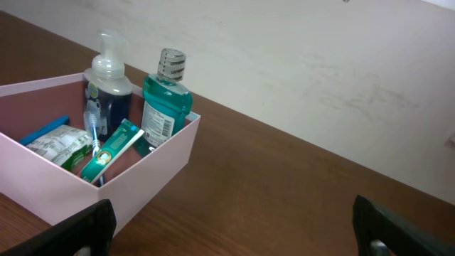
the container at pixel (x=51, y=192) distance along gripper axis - 3.7 in
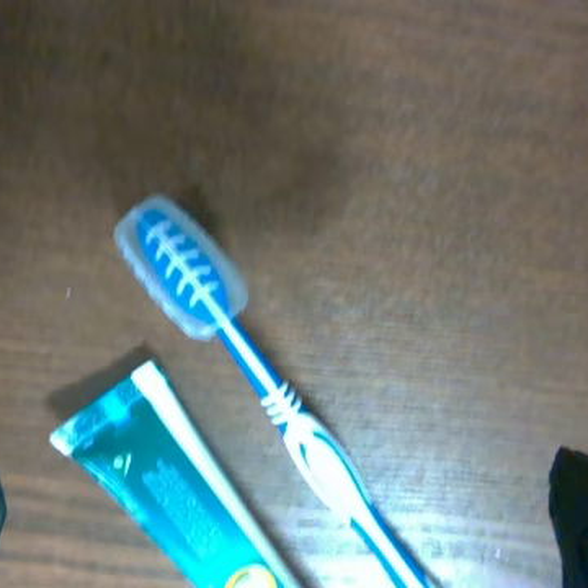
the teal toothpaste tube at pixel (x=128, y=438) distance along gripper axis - 1.7 in
